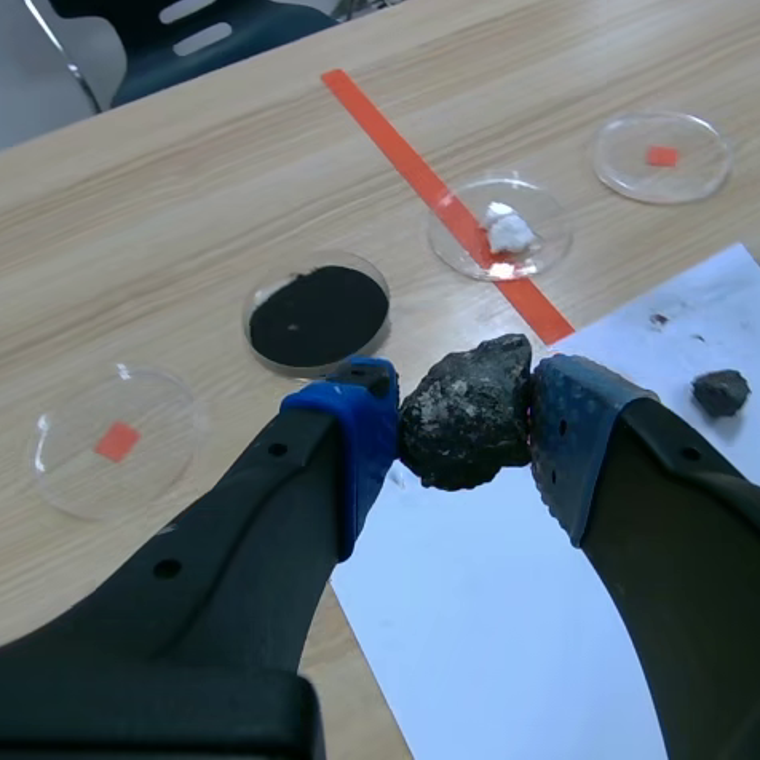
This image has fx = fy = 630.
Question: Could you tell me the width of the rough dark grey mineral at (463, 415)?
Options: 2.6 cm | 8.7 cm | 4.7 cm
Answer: 2.6 cm

